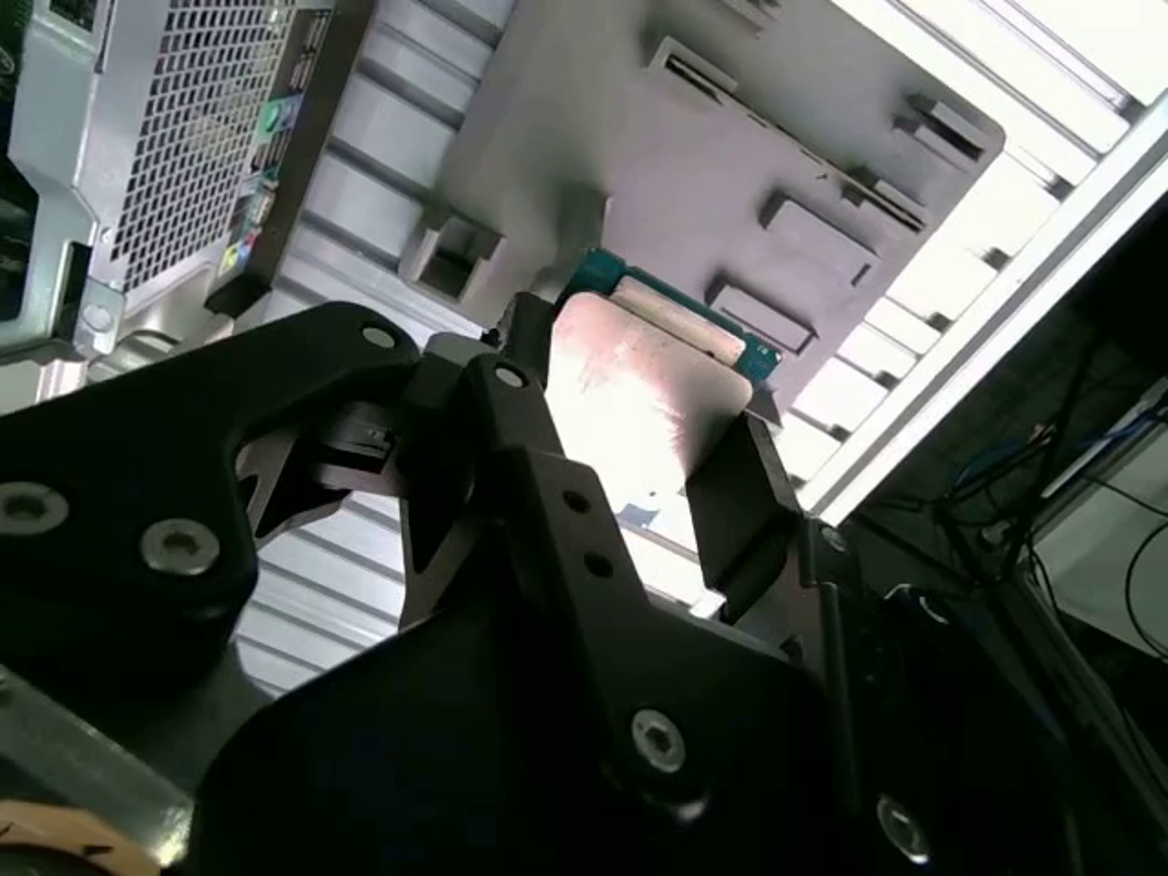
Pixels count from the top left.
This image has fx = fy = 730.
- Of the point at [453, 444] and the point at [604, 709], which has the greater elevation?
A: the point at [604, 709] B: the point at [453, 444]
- A
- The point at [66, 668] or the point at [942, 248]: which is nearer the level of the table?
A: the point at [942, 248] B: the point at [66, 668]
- A
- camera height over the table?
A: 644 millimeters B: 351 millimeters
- B
